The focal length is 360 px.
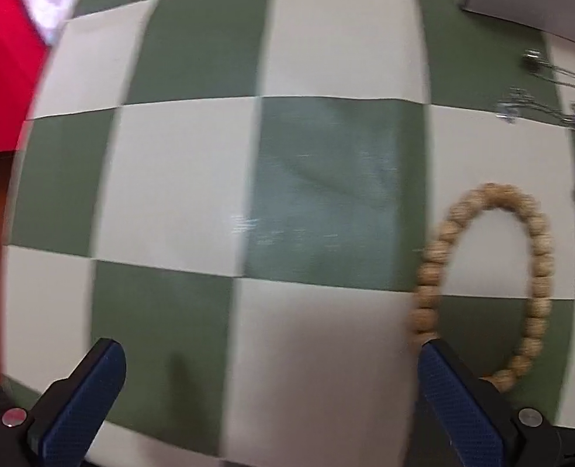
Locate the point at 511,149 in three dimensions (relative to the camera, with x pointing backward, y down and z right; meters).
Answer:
(-0.135, -0.038, 0.100)

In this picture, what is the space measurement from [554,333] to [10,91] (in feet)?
1.84

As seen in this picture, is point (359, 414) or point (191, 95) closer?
point (359, 414)

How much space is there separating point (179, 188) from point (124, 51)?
3.93 inches

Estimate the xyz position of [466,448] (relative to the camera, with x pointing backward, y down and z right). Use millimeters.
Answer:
(-73, 55, 47)

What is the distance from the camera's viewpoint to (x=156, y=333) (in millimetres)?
147

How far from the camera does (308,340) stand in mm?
137

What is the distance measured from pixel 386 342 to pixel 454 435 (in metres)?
0.05

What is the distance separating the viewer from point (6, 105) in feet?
1.17

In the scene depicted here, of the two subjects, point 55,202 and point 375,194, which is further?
point 55,202

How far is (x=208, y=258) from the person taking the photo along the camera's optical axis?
0.15 m

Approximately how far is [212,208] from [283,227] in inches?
1.26

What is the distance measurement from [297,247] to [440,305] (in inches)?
2.46

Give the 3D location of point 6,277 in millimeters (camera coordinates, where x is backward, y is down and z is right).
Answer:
(-166, 26, -168)

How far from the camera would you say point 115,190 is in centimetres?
16.1

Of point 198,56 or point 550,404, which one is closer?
point 550,404

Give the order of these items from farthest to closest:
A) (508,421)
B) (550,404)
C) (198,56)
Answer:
(198,56) → (550,404) → (508,421)

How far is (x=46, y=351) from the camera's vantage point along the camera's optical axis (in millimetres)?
155

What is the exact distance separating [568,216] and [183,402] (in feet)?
0.63

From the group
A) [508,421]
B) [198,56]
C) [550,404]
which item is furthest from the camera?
[198,56]

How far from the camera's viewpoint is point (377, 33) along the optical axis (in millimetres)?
152

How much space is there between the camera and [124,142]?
164mm

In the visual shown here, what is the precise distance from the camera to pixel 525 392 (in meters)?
0.12
